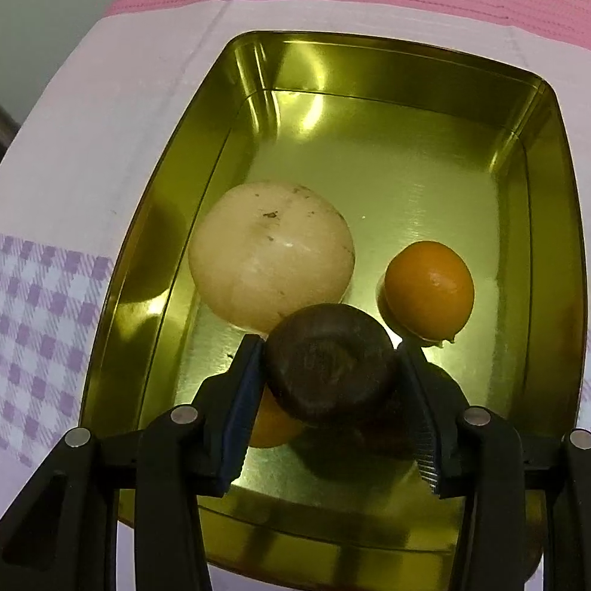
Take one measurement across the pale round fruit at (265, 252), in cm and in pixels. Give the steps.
Actual size ≈ 6.1 cm
Edge pixels: (195, 284), (343, 219)
Size in the image = √((343 - 195)² + (284 - 219)²) = 162 px
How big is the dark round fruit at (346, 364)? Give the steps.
Actual size ≈ 4.0 cm
Edge pixels: (264, 364), (395, 364)
Size in the image = 395 - 264 = 131 px
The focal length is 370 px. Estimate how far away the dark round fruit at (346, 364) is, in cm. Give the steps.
Distance from the camera = focal length × actual size / size in the image = 370 × 4.0 / 131 = 11.3 cm
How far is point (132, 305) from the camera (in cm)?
13.3
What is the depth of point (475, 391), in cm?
14.7
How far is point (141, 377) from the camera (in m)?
0.144
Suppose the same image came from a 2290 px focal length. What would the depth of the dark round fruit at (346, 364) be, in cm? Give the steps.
Distance from the camera = focal length × actual size / size in the image = 2290 × 4.0 / 131 = 69.9 cm
